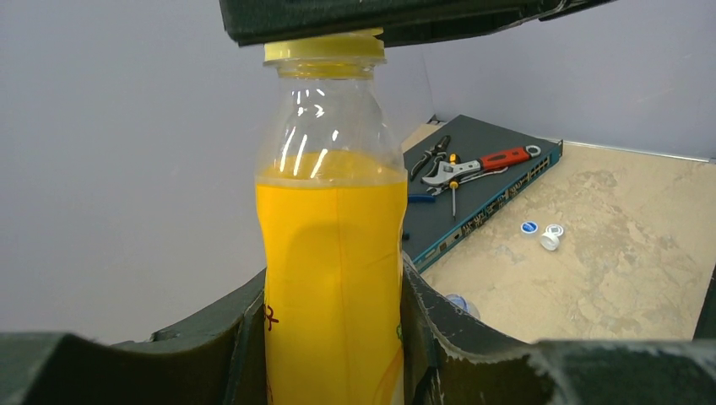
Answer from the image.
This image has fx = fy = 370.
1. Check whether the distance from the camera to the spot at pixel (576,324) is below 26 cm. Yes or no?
no
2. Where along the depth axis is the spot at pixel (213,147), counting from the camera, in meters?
It's about 0.675 m away.
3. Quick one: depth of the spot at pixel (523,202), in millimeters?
740 mm or so.
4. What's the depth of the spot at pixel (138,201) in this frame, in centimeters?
Maybe 61.2 cm.
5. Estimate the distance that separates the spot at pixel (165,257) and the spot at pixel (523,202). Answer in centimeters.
Looks like 70.2 cm.
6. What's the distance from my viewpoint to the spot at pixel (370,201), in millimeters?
I'd say 93 mm.
